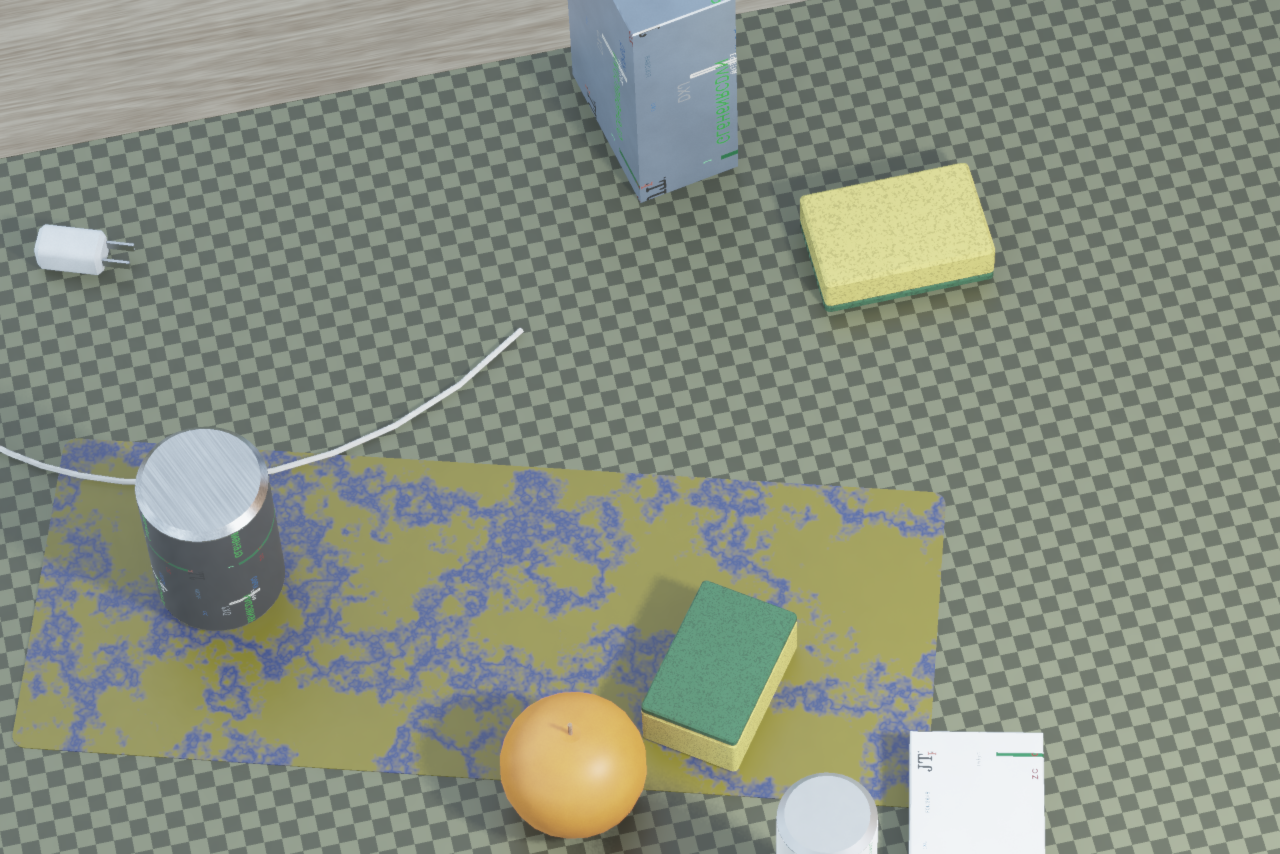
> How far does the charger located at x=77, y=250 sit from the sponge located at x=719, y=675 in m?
0.48
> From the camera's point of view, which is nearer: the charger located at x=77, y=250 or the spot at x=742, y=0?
charger located at x=77, y=250
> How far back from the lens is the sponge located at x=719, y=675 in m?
2.67
